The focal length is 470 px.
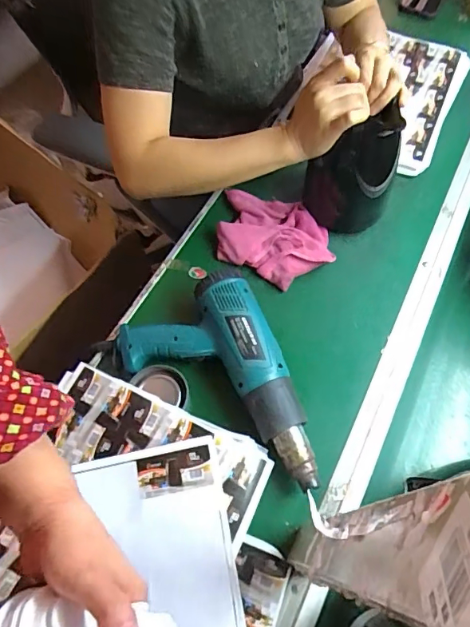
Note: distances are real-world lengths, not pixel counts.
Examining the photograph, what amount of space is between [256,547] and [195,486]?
101mm

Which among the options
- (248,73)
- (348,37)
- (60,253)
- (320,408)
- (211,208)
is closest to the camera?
(320,408)

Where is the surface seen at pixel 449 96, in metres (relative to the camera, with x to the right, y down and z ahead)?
(0.405, -0.409, 0.835)

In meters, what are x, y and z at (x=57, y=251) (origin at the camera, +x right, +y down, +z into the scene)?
(-0.489, -0.176, 1.337)

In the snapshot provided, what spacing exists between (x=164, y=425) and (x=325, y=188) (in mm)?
419

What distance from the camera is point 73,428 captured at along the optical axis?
21.68 inches

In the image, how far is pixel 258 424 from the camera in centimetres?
54.3

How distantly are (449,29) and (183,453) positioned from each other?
3.420 feet

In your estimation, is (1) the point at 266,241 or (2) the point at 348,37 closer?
(1) the point at 266,241

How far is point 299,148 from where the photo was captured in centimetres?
58.1

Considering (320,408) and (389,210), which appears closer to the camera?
(320,408)

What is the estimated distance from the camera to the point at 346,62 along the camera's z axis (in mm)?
519

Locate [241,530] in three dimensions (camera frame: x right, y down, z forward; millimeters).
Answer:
(8, 227, 507)

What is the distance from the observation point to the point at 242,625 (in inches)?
18.49

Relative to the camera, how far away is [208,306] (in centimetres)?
59.5

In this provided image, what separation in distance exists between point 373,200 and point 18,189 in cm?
98.3

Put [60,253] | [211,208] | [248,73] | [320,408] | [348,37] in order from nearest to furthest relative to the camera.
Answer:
[320,408] < [248,73] < [211,208] < [348,37] < [60,253]

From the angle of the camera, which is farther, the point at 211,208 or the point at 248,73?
the point at 211,208

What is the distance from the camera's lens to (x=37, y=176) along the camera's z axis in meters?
1.222

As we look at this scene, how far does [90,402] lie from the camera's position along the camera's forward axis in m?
0.558

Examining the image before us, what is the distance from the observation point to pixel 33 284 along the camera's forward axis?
1351 millimetres

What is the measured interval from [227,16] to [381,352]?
512 millimetres

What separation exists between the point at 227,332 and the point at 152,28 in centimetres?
37.1
